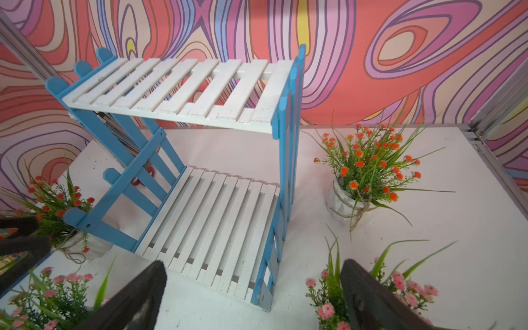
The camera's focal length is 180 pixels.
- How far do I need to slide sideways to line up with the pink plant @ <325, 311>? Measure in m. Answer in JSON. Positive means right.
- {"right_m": 0.066}
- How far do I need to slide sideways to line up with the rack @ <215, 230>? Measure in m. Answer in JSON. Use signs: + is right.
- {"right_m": -0.084}
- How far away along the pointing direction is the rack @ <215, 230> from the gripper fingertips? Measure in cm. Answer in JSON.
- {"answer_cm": 22.0}
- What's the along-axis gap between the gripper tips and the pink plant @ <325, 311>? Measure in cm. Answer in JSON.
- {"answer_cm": 3.8}
